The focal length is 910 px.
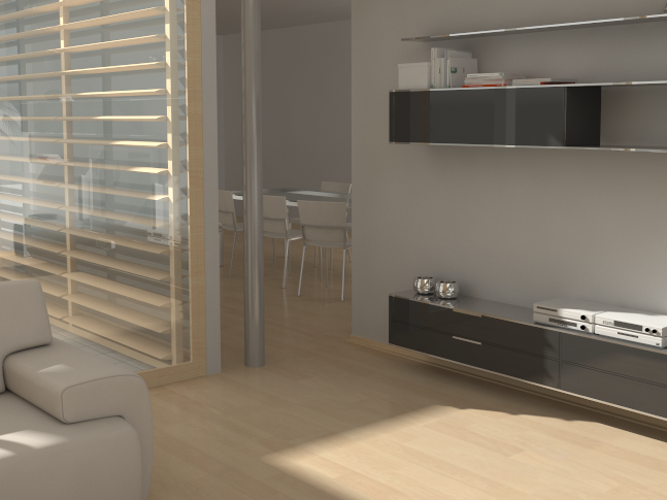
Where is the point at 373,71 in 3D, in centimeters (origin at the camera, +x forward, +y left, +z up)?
(580, -26, 114)

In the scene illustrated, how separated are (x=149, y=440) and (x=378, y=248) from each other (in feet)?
8.91

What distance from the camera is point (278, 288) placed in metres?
8.06

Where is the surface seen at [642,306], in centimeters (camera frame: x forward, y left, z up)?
(458, -151, -27)

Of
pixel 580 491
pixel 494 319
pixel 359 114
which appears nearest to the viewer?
pixel 580 491

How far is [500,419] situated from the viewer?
468 centimetres

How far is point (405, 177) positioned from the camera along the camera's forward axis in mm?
5688

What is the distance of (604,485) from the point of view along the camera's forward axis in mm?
3884

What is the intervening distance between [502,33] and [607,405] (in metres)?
2.01

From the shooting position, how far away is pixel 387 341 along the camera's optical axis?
19.6ft

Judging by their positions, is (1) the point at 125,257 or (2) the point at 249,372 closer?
(1) the point at 125,257

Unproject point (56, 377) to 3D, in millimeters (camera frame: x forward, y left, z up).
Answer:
(3353, 1021, -470)

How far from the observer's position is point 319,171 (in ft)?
39.8

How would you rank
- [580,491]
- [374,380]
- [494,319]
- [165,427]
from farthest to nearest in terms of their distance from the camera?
[374,380] → [494,319] → [165,427] → [580,491]

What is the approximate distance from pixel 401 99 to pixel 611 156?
1236mm

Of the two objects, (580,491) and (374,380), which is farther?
(374,380)

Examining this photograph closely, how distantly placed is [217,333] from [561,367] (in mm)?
1980

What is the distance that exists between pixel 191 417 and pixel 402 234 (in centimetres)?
184

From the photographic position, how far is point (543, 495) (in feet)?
12.4

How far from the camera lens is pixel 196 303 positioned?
5.29 meters

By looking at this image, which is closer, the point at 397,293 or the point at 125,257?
the point at 125,257

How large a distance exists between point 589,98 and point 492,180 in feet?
2.69

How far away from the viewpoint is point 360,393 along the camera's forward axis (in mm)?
5083
